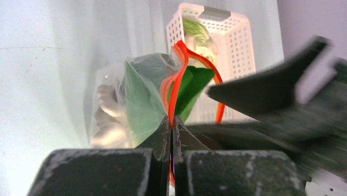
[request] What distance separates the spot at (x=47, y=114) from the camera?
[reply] Around 30.2 centimeters.
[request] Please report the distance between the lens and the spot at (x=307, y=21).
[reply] Around 65.5 centimeters.
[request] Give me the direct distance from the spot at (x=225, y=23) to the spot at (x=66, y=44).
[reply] Around 36.7 centimeters.
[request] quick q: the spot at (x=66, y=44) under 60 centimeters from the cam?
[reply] Yep.
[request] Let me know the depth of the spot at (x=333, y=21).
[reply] Around 59.2 centimeters.
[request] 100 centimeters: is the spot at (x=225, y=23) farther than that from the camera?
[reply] Nope.
